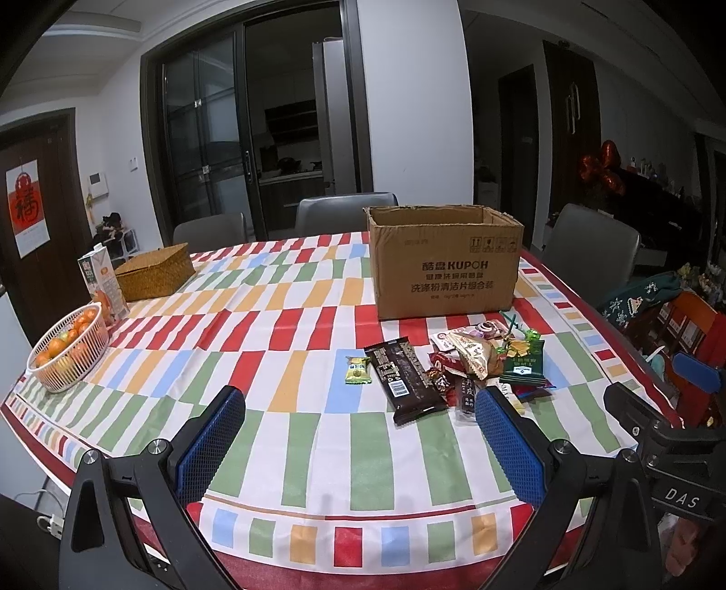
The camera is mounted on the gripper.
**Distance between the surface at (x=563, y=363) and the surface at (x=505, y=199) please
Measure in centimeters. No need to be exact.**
distance from the surface at (x=563, y=363) to the surface at (x=505, y=199) is roughly 355 cm

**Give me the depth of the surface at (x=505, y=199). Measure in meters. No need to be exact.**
The estimated depth of the surface at (x=505, y=199) from the camera is 3.08 m.

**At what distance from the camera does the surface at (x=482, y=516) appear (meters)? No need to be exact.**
Looking through the camera, the surface at (x=482, y=516) is about 0.17 m away.

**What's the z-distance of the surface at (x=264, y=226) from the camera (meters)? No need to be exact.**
The distance from the camera to the surface at (x=264, y=226) is 1.73 m.

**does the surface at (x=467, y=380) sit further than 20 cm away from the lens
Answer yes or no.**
Yes

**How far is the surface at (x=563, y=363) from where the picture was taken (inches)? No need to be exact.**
The z-distance from the camera to the surface at (x=563, y=363) is 12 in.

